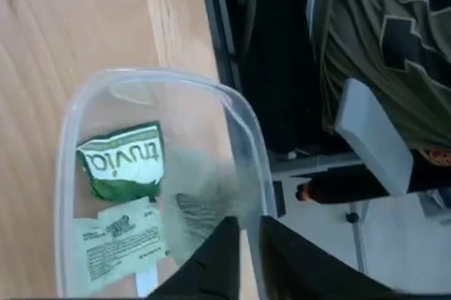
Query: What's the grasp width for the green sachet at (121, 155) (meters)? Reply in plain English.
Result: From the image, the width of the green sachet at (121, 155) is estimated at 0.042m.
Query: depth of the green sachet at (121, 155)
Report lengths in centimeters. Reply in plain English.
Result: The green sachet at (121, 155) sits 16.6cm from the camera.
